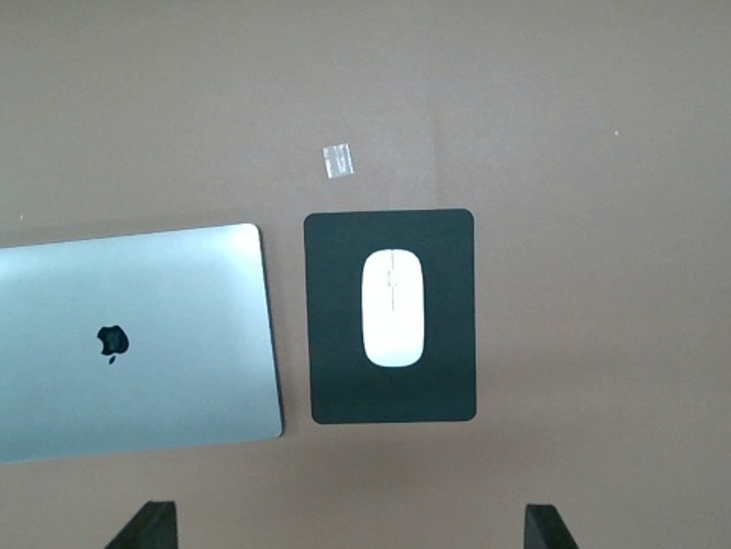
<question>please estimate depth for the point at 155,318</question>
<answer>About 571 mm.</answer>
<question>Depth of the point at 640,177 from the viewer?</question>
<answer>About 545 mm.</answer>
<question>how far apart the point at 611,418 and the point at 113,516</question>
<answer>About 510 mm.</answer>
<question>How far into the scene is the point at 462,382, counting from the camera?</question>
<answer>About 566 mm.</answer>
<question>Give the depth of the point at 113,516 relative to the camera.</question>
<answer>About 598 mm.</answer>
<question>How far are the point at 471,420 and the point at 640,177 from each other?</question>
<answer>About 282 mm.</answer>
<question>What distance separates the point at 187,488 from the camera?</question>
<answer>About 591 mm.</answer>
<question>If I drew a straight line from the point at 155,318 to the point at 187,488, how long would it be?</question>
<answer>About 176 mm.</answer>
